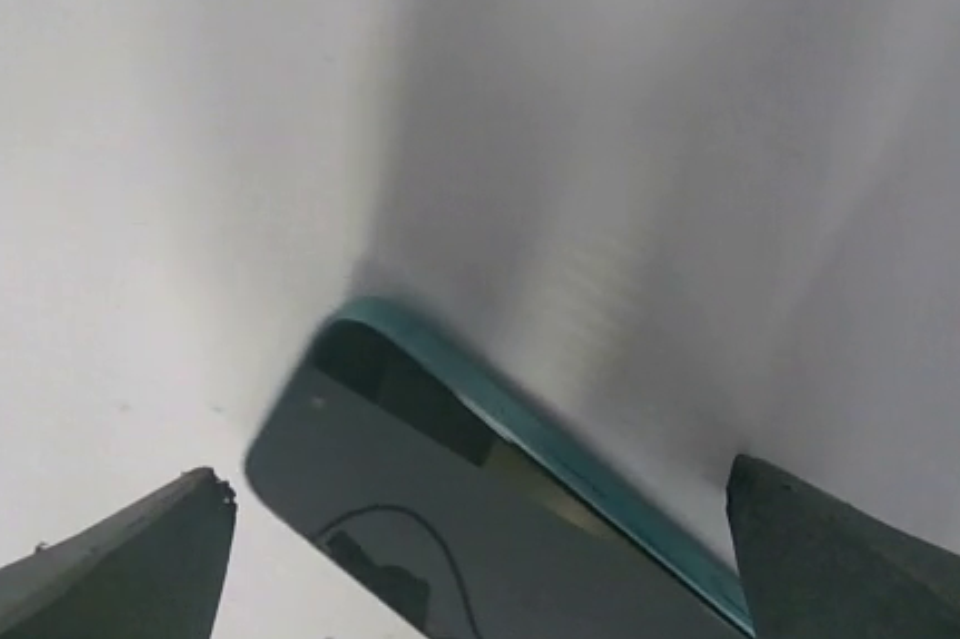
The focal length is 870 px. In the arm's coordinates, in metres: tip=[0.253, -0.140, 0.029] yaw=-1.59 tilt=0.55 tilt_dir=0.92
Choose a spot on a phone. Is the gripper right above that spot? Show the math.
Phone: pixel (399, 455)
Where the gripper would land: (517, 434)
Offset right in the image ≈ -0.026 m
Offset up in the image ≈ -0.012 m
Image right, in the arm's axes = (cos(yaw), sin(yaw)) = (cos(-1.59), sin(-1.59)) = (-0.019, -1.000)
Image up, in the arm's axes = (-sin(yaw), cos(yaw)) = (1.000, -0.019)
Move = offset right * image right + offset up * image up = -0.026 * (-0.019, -1.000) + (-0.012) * (1.000, -0.019) = (-0.012, 0.026) m
Goal = tip + move = (0.253, -0.140) + (-0.012, 0.026) = (0.241, -0.114) m
Distance to move = sqrt((-0.012)^2 + 0.026^2) = 0.029 m
Lined up (within 0.02 m)? 0.029 >= 0.02, so no
